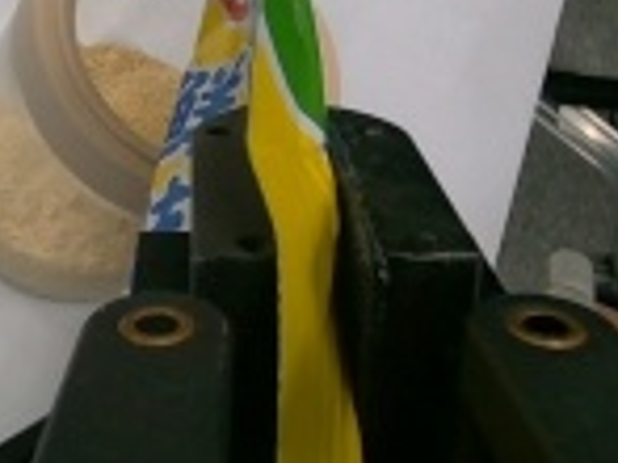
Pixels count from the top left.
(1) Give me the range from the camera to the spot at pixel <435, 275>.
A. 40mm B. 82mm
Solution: B.
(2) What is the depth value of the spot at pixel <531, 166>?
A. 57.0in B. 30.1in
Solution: A.
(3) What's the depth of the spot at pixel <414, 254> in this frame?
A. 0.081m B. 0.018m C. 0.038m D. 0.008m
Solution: A.
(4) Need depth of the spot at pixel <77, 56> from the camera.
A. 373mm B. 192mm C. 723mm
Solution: B.
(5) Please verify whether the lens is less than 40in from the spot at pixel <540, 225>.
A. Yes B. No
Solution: B.
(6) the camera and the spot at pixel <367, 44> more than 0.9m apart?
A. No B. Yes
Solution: A.
